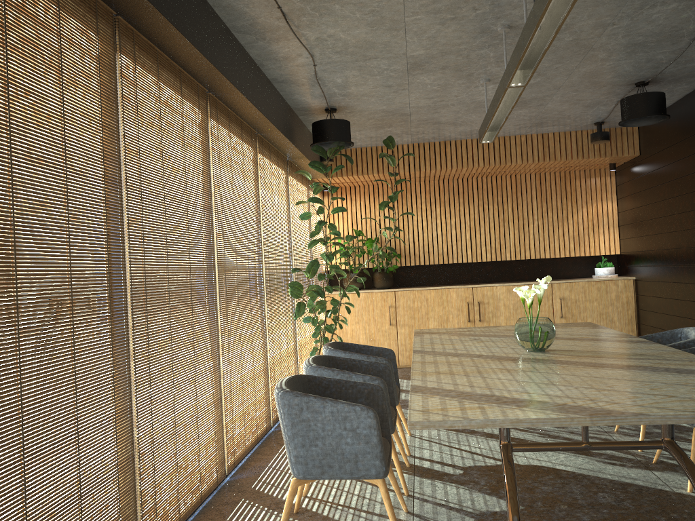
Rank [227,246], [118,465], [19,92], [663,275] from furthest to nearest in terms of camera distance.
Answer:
[663,275]
[227,246]
[118,465]
[19,92]

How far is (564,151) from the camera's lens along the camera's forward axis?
8.93 m

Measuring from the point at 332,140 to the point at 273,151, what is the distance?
0.71 meters

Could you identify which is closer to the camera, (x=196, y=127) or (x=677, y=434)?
(x=196, y=127)

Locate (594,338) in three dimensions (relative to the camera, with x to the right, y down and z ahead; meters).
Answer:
(2.03, 0.64, 4.95)

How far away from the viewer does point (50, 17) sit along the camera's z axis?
2.71 metres

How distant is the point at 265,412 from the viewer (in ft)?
19.5

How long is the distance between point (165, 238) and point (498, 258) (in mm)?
7306

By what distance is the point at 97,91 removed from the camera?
308 cm

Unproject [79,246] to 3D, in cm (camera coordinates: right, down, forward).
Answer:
(-126, -7, 283)

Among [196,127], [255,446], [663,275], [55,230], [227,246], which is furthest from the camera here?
[663,275]

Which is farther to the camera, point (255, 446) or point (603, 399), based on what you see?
point (255, 446)

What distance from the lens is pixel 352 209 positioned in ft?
34.2

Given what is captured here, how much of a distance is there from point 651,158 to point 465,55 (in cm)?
433

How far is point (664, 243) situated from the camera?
320 inches

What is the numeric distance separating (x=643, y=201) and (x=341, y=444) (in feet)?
23.7

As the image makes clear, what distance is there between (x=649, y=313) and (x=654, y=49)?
4.48 m

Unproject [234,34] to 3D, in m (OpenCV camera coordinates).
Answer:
(-0.89, -1.78, 4.73)

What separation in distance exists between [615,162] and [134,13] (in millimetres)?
8053

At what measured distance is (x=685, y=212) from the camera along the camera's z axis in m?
7.44

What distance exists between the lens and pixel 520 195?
10.1 meters

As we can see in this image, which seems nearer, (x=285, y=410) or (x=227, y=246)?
(x=285, y=410)

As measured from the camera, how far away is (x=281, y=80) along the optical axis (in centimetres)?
590
